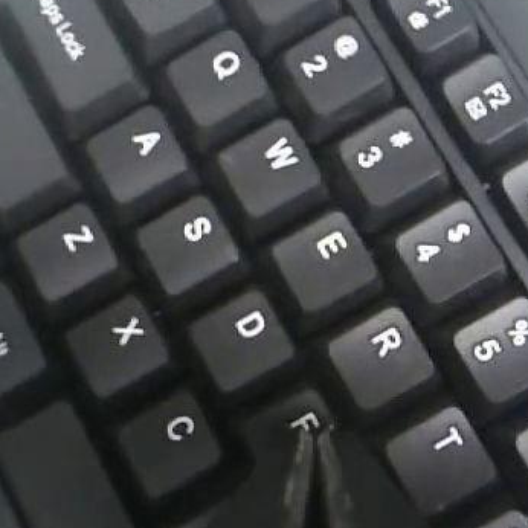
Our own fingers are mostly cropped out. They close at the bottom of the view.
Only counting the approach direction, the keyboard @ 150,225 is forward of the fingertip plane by 2.8 cm.
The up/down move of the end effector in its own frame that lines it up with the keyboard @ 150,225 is 4.2 cm up.
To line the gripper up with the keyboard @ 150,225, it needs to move 2.8 cm to the left.
